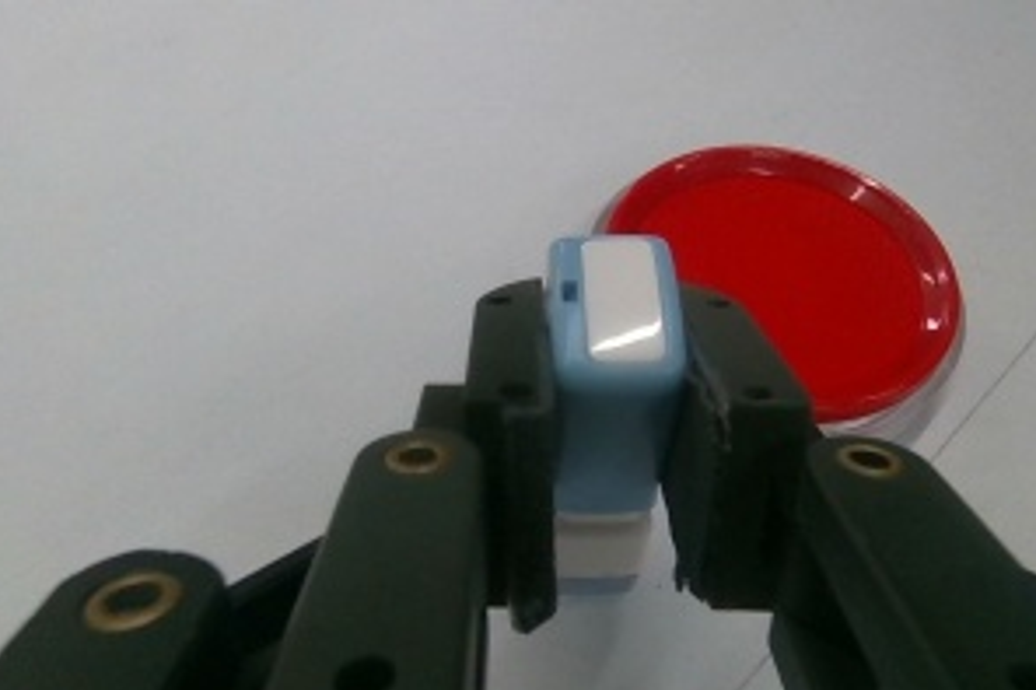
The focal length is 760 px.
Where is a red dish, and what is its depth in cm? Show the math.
Position in the image: (789, 232)
Edges: (688, 154), (932, 374)
Size in pixels = sqrt((932 - 688)^2 + (374 - 154)^2) = 329 px
Real size: about 7.2 cm
Depth = focal length * real size / size in pixels = 760 * 7.2 / 329 = 16.6 cm
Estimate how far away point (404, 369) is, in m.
0.16
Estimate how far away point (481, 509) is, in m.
0.07
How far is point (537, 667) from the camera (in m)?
0.13
